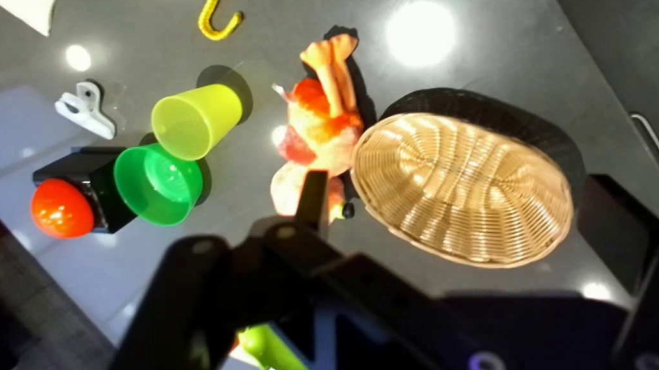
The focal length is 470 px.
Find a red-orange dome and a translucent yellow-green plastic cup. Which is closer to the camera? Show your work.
Red-orange dome: pixel (70, 203), depth ≈ 60.3 cm
Translucent yellow-green plastic cup: pixel (194, 121), depth ≈ 54.7 cm
Depths: 54.7 < 60.3
Closer to the camera: translucent yellow-green plastic cup
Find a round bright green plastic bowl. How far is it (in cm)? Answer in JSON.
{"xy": [153, 194], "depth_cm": 65.9}
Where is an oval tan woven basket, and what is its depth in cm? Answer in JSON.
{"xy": [459, 190], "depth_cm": 52.7}
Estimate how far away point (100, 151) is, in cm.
67.6
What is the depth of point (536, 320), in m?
0.09
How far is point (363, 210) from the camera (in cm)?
58.9
